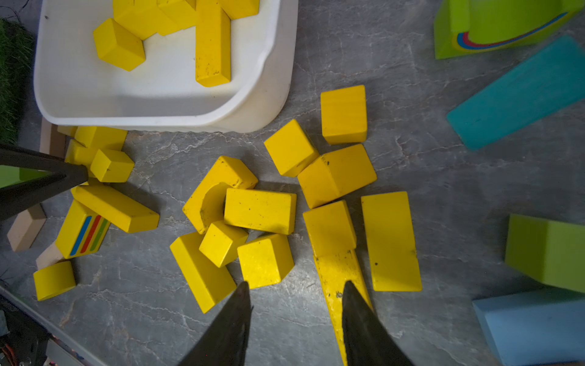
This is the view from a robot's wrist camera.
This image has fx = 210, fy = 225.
Does the thin yellow bar @ <332, 272> sit on the left-hand side of the gripper in this picture? (yes/no) -> No.
Project the fingertip-to-thin yellow bar @ <332, 272> vector onto the approach axis: how long is it? -> 4.2 centimeters.
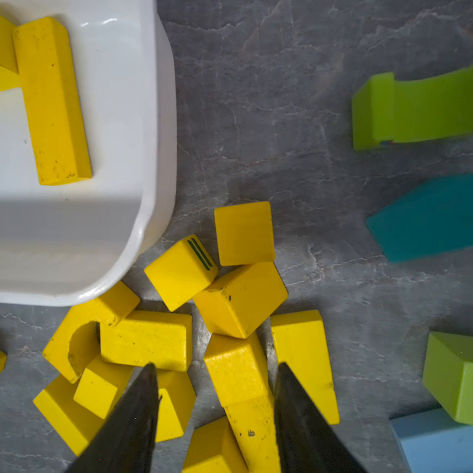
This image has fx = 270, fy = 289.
Does the yellow bar @ <242, 369> sit on the left-hand side of the gripper in this picture? (yes/no) -> No.
Project the fingertip-to-yellow bar @ <242, 369> vector onto the approach axis: how long is it? -> 3.8 centimeters.
